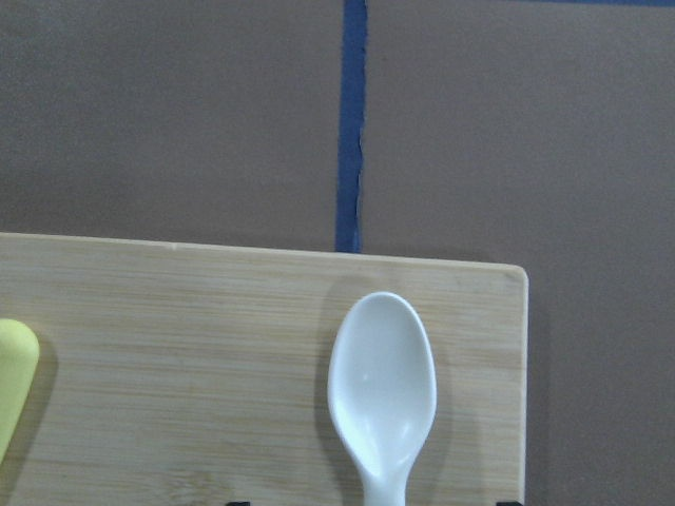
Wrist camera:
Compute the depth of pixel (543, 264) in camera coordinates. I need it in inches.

approximately 7.1 in

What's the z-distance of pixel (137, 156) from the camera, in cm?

approximately 18.6 cm

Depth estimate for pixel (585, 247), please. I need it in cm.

approximately 18.1 cm

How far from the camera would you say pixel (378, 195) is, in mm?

approximately 184 mm

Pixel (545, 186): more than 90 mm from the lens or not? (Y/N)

Y

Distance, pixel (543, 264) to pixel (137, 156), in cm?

approximately 15.7 cm

